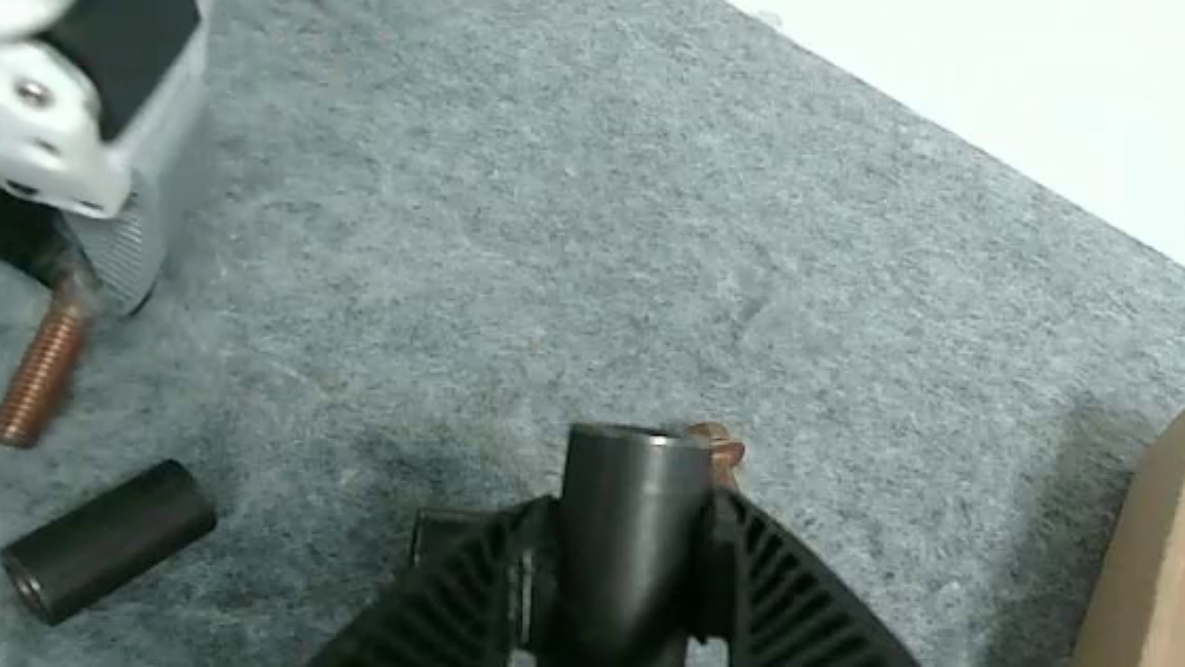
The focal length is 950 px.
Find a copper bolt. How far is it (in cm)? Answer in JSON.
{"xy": [41, 380], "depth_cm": 19.2}
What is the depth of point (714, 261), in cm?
32.0
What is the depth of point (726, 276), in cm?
31.7
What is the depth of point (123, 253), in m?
0.185
